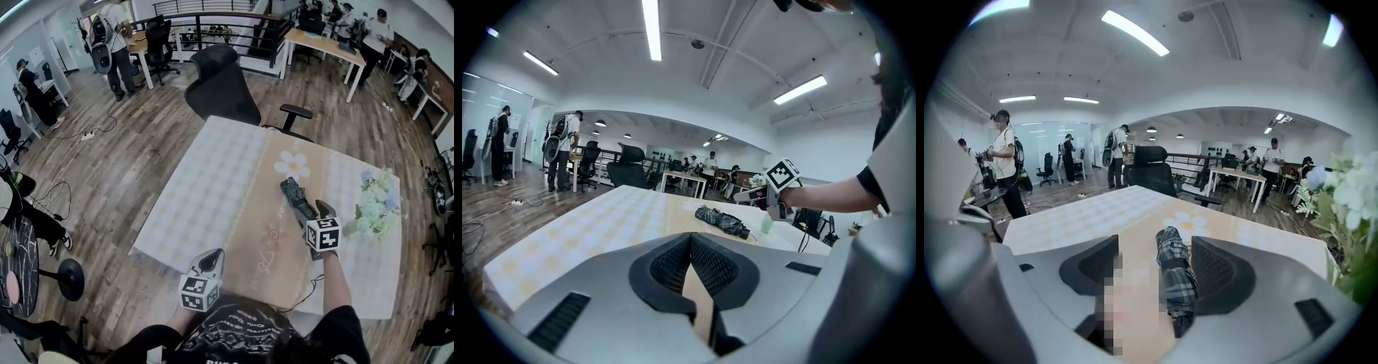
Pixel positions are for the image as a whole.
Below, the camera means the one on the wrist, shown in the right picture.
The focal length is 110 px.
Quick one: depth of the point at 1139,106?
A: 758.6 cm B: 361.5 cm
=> B
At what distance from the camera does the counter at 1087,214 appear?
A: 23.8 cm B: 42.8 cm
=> B
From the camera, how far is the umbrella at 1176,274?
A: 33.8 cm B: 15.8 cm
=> B
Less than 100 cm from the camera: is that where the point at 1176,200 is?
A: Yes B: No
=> A
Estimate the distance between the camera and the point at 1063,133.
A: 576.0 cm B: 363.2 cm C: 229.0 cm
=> B
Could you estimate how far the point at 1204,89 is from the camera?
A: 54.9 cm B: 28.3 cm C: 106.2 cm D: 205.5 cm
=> D
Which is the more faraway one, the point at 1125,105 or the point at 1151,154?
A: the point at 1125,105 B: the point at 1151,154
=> A
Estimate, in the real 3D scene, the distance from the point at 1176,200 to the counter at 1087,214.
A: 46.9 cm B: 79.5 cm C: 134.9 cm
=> A
